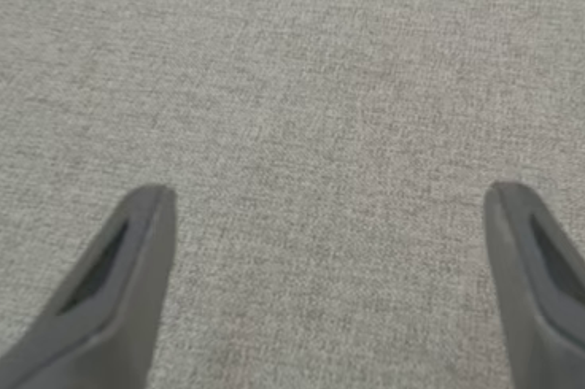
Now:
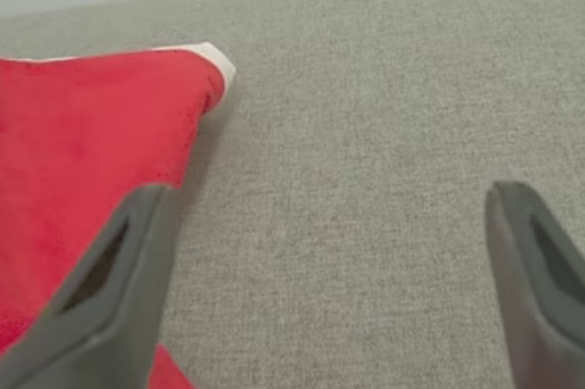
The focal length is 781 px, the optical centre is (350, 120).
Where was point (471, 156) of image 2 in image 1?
out of view
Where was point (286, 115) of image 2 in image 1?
[516, 77]
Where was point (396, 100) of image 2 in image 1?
out of view
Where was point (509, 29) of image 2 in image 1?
out of view
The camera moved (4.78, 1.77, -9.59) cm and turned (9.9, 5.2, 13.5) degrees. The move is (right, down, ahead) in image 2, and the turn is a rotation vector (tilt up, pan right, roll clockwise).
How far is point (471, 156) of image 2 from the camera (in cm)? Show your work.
Match in image 1: out of view, so can't triangulate
Estimated depth ≈ 26.2 cm
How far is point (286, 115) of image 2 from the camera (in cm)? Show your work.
Match in image 1: (516, 77)
Lens distortion: small
Corrected for the turn = (516, 77) rotated by (-9.9, -5.2, -13.5) degrees = (445, 182)
Parallax in x = 445 − 286 = 159 px
Pixels from centre = 445 − 350 = 95 px
Depth = (focal length × move right − pixels from centre × move ahead) ÷ parallax = (781 × 4.78 − 95 × (-9.59)) ÷ 159 = (3733.18 − (-911.05)) ÷ 159 = 4644.23 ÷ 159 = 29.2 cm
